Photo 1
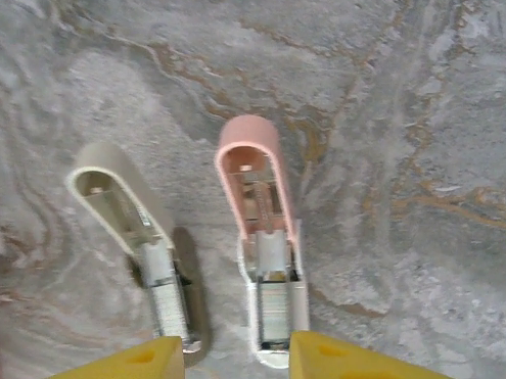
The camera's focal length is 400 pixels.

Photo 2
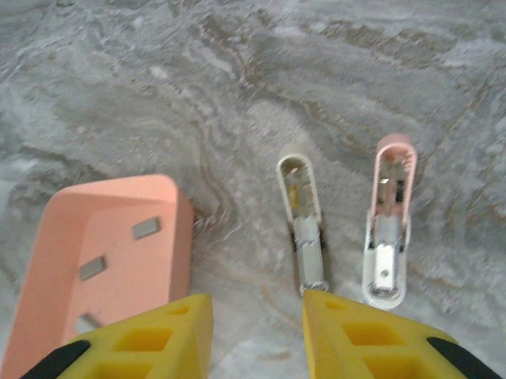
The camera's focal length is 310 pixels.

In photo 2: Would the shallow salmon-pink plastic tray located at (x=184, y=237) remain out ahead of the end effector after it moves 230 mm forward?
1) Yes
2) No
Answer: 2) No
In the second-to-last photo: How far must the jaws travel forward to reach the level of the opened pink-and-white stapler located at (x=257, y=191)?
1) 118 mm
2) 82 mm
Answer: 2) 82 mm
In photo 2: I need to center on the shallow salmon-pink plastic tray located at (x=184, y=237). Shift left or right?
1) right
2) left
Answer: 2) left
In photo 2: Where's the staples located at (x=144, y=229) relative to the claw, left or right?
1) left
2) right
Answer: 1) left
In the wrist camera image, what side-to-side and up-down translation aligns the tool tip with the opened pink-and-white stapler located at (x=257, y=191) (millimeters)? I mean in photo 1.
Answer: right: 9 mm, up: 5 mm
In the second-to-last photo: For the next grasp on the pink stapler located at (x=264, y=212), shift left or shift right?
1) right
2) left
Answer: 1) right
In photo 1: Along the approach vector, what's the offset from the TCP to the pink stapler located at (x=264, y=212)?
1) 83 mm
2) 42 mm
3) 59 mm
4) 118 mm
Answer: 1) 83 mm
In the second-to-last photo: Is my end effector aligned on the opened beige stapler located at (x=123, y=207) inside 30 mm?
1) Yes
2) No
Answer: 2) No
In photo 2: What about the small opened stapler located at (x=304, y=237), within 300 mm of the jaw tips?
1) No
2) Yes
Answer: 2) Yes
